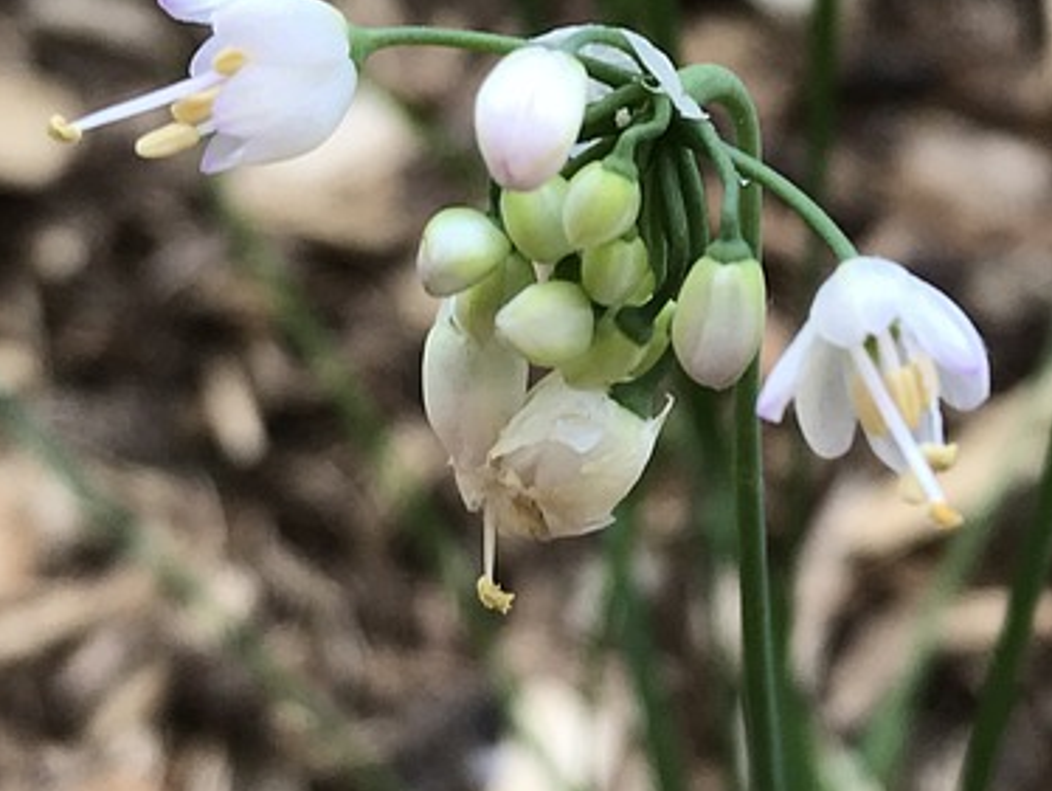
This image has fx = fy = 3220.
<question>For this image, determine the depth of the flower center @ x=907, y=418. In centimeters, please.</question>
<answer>Looks like 16.6 centimeters.</answer>
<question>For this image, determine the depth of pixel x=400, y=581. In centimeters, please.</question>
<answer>Looks like 31.6 centimeters.</answer>
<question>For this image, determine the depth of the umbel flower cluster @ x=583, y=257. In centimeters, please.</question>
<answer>Looks like 15.4 centimeters.</answer>
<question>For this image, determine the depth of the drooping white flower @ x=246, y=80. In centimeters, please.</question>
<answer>Looks like 15.9 centimeters.</answer>
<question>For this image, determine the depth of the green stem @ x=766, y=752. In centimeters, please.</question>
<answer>Looks like 17.0 centimeters.</answer>
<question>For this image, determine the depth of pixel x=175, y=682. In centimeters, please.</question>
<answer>Looks like 30.6 centimeters.</answer>
